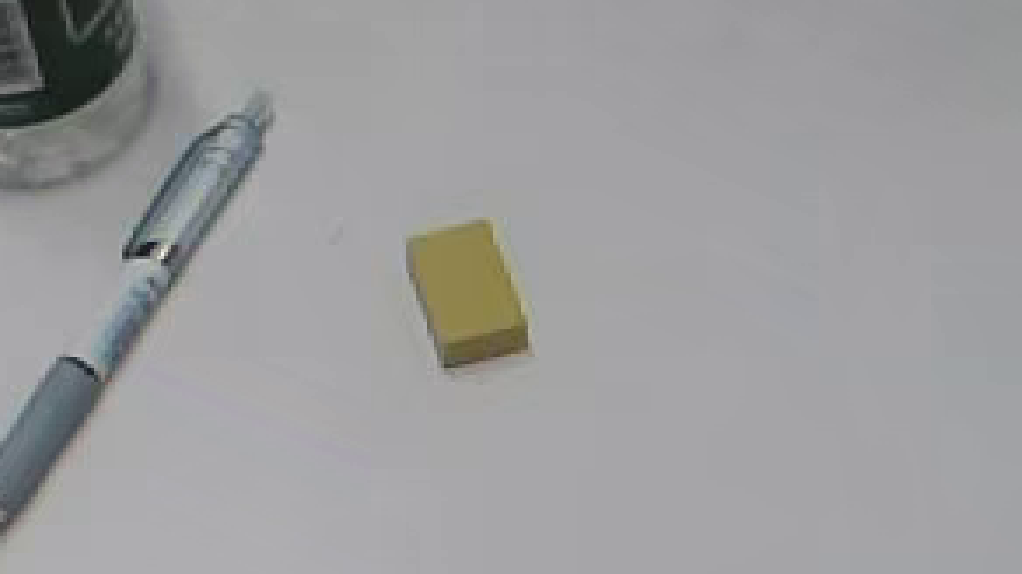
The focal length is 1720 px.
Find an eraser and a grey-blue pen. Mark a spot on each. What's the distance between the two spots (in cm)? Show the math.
Eraser: pixel (460, 278), depth ≈ 40.6 cm
Grey-blue pen: pixel (218, 159), depth ≈ 43.6 cm
Gap across the image ≈ 6.8 cm
Depth gap = 43.6 − 40.6 = 3.0 cm
Straight-line distance = √(gap across the image² + depth gap²) = √(6.8² + 3.0²) = 7.4 cm
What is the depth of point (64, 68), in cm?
40.5
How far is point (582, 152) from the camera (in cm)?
43.8
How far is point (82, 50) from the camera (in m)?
0.41
